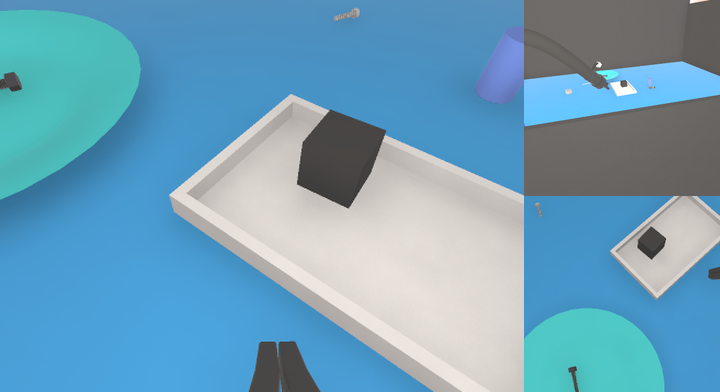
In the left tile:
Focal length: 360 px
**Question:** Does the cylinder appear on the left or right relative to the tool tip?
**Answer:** Right

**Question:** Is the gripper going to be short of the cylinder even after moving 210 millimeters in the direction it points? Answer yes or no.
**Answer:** No

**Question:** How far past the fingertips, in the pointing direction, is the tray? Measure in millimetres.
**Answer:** 49 millimeters

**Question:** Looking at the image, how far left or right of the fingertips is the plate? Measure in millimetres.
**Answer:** 196 millimeters left

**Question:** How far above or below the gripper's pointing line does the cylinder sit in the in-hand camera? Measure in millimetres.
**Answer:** 154 millimeters up

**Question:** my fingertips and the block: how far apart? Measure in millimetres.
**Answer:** 107 millimeters

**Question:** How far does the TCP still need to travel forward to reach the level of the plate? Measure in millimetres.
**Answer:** 132 millimeters

